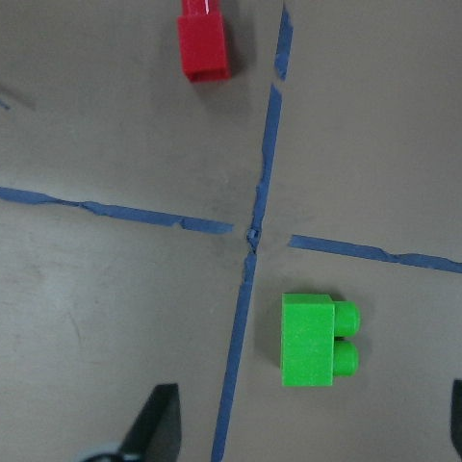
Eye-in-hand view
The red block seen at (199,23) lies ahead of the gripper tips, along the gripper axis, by 6 inches.
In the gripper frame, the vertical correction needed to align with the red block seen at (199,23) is 7 inches up.
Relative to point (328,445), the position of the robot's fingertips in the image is higher.
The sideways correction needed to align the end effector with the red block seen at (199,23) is 3 inches to the left.
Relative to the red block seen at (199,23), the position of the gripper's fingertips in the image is lower.
